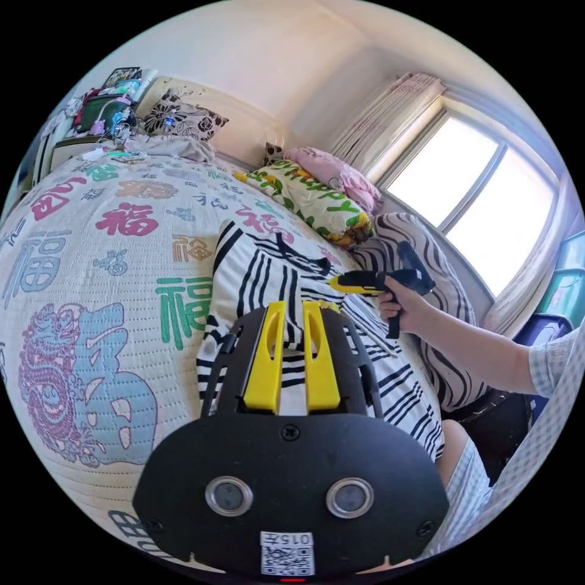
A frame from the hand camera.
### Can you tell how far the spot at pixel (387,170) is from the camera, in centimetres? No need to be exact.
~169 cm

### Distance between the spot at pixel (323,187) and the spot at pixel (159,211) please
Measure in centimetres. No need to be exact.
~130 cm

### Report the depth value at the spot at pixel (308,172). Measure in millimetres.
~1382 mm

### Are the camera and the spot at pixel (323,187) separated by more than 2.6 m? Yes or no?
no

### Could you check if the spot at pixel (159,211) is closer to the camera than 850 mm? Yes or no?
yes

